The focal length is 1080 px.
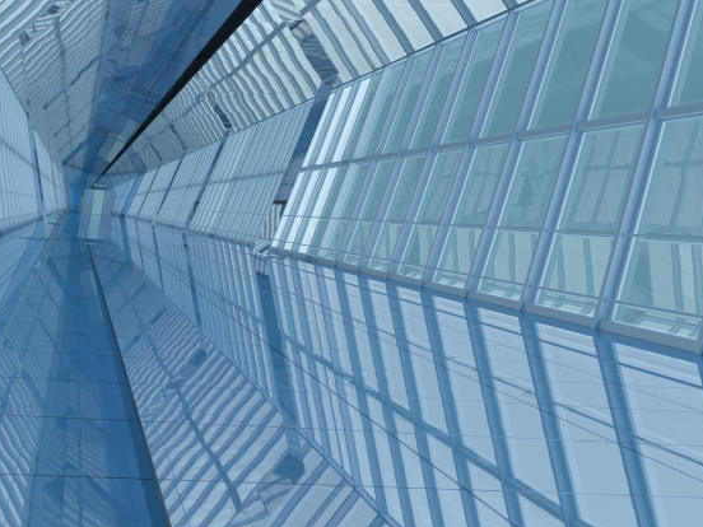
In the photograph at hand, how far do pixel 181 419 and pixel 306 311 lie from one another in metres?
6.15

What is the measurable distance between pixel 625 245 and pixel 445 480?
832 cm

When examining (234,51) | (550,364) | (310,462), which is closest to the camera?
(310,462)

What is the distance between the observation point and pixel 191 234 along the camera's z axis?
44.2m

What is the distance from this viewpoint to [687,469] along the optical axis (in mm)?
4717

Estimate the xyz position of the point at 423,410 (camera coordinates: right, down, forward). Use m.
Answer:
(0.34, 0.64, 5.59)

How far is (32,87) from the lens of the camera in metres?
35.8

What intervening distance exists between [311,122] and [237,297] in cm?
1530

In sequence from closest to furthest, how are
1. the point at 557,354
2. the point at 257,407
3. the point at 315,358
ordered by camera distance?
the point at 257,407, the point at 315,358, the point at 557,354

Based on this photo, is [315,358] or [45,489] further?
[315,358]

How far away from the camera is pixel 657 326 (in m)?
36.6

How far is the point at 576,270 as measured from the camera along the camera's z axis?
113 ft

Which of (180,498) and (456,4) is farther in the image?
(456,4)

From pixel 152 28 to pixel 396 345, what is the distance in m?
11.5

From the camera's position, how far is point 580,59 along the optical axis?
36.7 m

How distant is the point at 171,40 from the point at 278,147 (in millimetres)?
18237

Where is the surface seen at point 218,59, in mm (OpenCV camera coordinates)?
(-2532, -3672, 20505)

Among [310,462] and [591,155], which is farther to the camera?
[591,155]

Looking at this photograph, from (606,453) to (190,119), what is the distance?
3344 centimetres

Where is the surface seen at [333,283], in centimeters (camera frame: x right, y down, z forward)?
(-26, 25, 1656)

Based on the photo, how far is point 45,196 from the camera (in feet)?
141

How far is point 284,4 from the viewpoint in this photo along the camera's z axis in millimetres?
14718

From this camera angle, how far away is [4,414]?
4.59 meters
